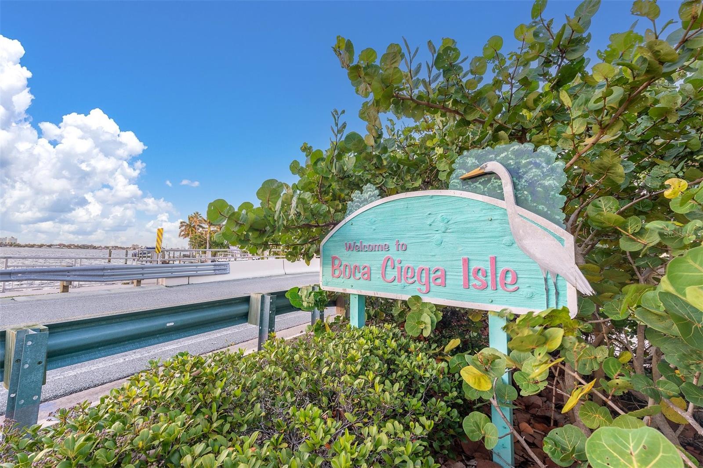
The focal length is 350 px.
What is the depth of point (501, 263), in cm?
184.5
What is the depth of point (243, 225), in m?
2.10
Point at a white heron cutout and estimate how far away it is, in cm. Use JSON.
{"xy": [536, 238], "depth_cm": 170.1}
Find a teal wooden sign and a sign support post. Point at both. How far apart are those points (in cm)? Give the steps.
Teal wooden sign: pixel (463, 251), depth ≈ 197.9 cm
Sign support post: pixel (503, 429), depth ≈ 187.8 cm
Difference in the image plane ≈ 96.2 cm
Depth difference = 197.9 − 187.8 = 10.1 cm
Total distance = √(difference in the image plane² + depth difference²) = √(96.2² + 10.1²) = 96.7 cm
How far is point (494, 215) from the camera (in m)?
1.89
